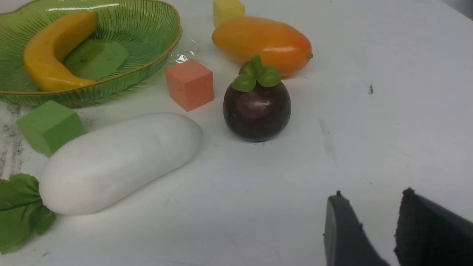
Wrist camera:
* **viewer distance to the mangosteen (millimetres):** 286
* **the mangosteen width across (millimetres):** 63
